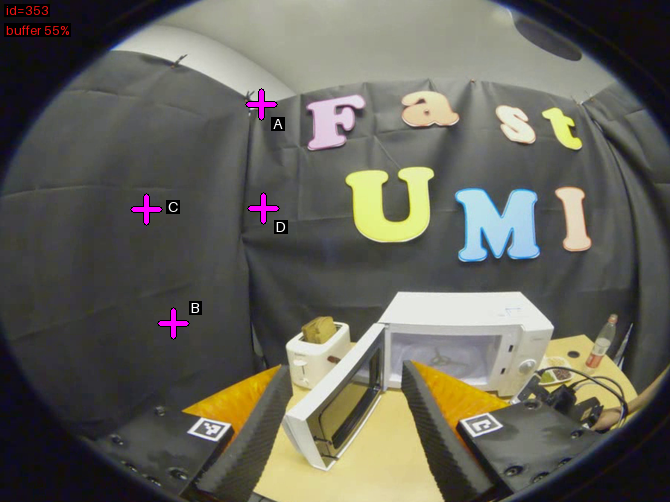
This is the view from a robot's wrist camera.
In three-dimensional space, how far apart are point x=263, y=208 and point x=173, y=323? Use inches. approx. 26.7 inches
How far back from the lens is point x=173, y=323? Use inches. approx. 26.5 inches
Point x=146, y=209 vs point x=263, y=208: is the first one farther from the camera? nope
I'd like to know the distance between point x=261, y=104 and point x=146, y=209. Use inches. approx. 40.6 inches
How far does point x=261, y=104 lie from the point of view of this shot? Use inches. approx. 45.9 inches
